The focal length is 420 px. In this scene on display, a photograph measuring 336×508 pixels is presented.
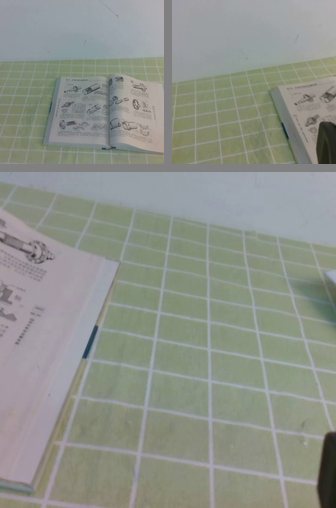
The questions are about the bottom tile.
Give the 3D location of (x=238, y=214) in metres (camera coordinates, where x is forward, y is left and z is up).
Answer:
(0.645, -0.107, 0.190)

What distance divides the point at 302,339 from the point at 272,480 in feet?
0.643

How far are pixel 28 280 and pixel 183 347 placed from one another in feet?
0.562

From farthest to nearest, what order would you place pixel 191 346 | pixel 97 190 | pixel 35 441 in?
pixel 97 190 → pixel 191 346 → pixel 35 441

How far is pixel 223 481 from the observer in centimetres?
32.1

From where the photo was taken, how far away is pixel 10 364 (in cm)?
35.4

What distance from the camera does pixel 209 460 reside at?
0.331m

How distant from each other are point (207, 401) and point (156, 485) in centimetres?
9.7

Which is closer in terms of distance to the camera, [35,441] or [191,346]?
[35,441]

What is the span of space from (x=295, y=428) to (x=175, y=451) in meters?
0.117

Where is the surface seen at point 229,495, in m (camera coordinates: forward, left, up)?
(0.313, -0.046, -0.115)

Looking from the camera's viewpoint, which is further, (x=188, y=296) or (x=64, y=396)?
(x=188, y=296)

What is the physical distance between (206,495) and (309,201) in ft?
1.591

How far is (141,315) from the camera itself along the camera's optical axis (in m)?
0.448

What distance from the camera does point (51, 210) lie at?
0.576m

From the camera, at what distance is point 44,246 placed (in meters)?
0.492

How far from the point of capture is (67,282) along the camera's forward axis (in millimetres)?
459

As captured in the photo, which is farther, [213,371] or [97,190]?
[97,190]

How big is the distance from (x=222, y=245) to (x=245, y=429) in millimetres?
322

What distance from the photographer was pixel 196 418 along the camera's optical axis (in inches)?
14.13

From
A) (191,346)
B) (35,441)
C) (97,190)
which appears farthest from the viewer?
(97,190)

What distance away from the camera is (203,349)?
427 mm

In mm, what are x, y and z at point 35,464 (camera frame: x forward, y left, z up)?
(297, 91, -86)
